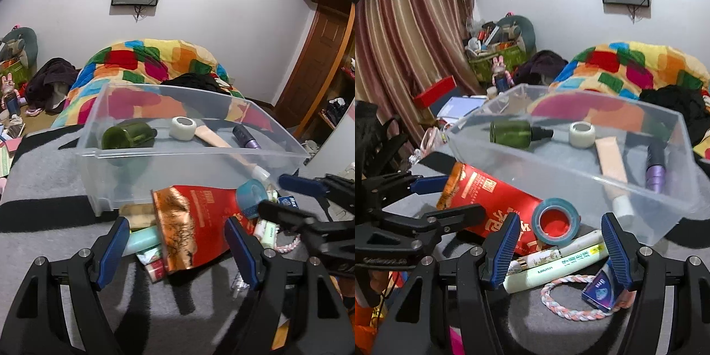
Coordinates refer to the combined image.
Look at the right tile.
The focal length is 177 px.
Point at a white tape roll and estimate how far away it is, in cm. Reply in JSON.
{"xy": [581, 134], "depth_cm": 23.9}
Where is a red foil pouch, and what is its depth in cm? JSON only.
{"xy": [489, 198], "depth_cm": 14.7}
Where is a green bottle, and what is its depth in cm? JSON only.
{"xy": [514, 134], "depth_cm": 22.3}
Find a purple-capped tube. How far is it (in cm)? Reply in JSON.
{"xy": [656, 169], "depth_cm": 18.5}
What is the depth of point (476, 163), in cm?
18.6
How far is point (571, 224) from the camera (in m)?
0.139
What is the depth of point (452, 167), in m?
0.245
